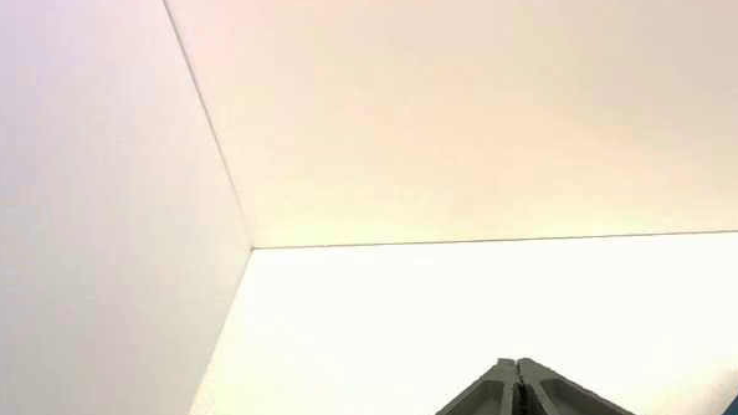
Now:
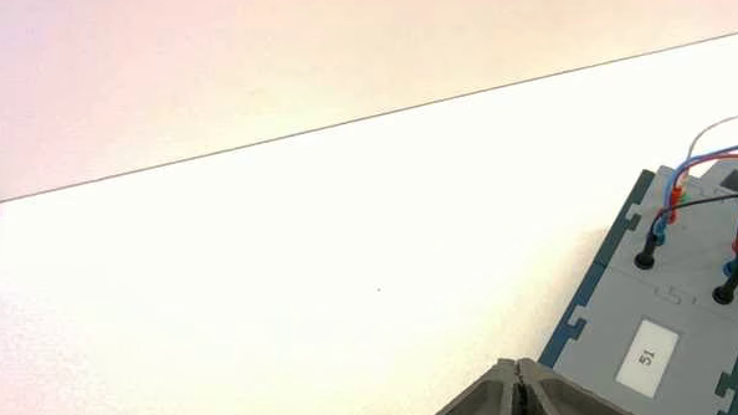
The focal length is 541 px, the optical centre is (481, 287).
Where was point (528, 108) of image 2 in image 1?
[685, 255]
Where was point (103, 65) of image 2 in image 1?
[369, 165]
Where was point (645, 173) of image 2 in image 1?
out of view
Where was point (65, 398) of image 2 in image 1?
[271, 405]
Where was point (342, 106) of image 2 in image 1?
[527, 225]
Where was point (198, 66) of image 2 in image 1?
[432, 176]
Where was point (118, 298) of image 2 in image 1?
[325, 338]
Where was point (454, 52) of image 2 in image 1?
[630, 199]
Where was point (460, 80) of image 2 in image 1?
[629, 221]
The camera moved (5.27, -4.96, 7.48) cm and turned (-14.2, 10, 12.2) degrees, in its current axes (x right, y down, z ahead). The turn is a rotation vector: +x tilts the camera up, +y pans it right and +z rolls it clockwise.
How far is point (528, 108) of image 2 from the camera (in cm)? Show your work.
Same point in image 1: (685, 255)
Lens distortion: small
Corrected for the turn = (685, 255) rotated by (14.2, -10, -12.2) degrees = (566, 88)
Disparity in x = 566 - 528 = 38 px
Pixels from centre = 566 - 481 = 85 px
Depth = (focal length * move right - pixels from centre * move ahead) / disparity = (541 * 5.27 - 85 * 7.48) / 38 = (2851.07 - 635.8) / 38 = 2215.27 / 38 = 58.3 cm
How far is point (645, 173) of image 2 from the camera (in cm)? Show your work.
Same point in image 1: out of view, so can't triangulate
Depth by eye ≈ 42.1 cm
